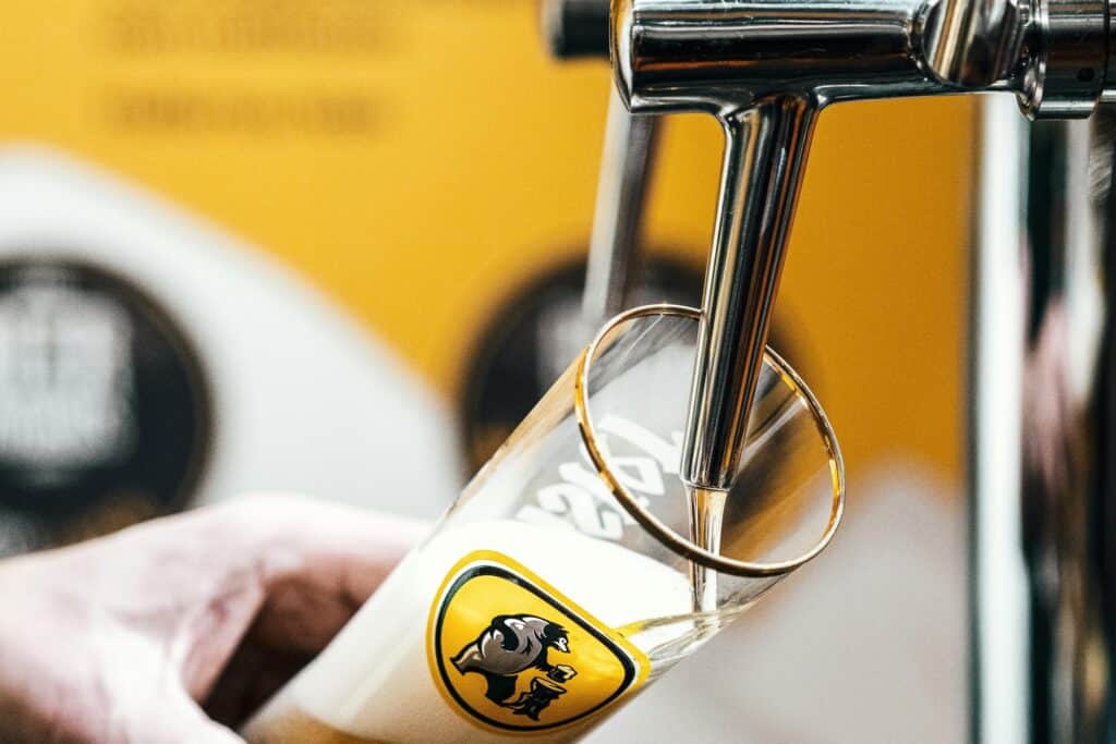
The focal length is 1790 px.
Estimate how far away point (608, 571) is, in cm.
37.1
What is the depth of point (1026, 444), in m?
0.38
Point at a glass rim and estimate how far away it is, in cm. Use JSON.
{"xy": [652, 519], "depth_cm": 34.4}
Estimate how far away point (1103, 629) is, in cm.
36.8
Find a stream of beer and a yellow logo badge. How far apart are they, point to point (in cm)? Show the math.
Stream of beer: at (706, 540), depth ≈ 34.9 cm
Yellow logo badge: at (523, 649), depth ≈ 37.8 cm
Offset across the image ≈ 4.4 cm
Depth offset = 37.8 − 34.9 = 2.9 cm
Total distance = √(offset across the image² + depth offset²) = √(4.4² + 2.9²) = 5.3 cm
